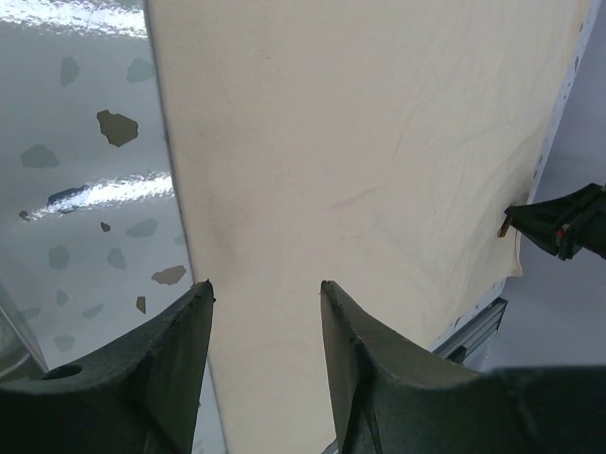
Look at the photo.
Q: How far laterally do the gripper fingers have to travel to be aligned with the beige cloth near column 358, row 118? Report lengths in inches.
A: right by 2.4
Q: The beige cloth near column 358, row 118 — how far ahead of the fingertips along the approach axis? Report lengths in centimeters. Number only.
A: 16.8
